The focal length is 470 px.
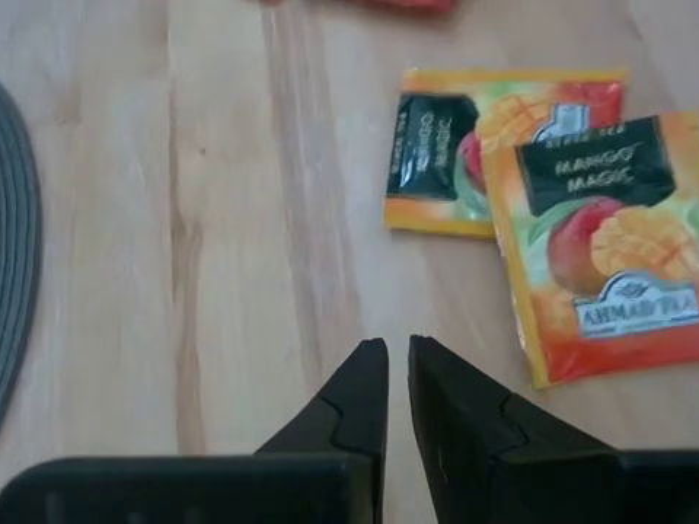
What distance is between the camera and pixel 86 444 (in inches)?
6.53

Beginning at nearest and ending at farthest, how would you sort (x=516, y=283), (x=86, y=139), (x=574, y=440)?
1. (x=574, y=440)
2. (x=516, y=283)
3. (x=86, y=139)

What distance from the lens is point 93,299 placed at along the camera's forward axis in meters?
0.185

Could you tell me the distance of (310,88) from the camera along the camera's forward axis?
7.62 inches

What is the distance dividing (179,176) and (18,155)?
9.1cm

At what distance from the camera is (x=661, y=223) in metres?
0.138

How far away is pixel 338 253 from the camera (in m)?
0.167

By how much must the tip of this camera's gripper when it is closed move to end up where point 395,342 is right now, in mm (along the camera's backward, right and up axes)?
(-43, 5, -6)

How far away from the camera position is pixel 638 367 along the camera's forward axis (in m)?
0.131

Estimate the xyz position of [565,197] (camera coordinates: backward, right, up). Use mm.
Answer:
(-146, 67, 20)

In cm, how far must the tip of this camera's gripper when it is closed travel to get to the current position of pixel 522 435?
5.0

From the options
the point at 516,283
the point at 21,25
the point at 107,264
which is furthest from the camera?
the point at 21,25

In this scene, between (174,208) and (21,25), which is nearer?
(174,208)

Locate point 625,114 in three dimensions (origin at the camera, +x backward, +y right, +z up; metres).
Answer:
(-0.158, 0.093, 0.050)

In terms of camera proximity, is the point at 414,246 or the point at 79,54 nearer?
the point at 414,246

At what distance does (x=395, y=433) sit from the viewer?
0.470 feet

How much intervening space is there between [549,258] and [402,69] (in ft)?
0.312

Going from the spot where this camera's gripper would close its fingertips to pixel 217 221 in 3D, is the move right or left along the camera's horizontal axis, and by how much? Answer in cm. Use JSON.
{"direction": "left", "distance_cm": 6.1}

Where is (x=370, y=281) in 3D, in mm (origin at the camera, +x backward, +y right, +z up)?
(-161, 7, -7)

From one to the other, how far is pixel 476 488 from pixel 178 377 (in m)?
0.129

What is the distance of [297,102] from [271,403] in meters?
0.118

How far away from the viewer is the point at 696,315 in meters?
0.130

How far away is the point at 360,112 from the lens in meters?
0.184

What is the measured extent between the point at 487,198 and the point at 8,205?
0.207m

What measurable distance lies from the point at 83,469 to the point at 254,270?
13.9 centimetres

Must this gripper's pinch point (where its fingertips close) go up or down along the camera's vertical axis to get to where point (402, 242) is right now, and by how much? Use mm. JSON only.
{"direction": "up", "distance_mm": 27}

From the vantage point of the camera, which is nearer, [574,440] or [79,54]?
[574,440]
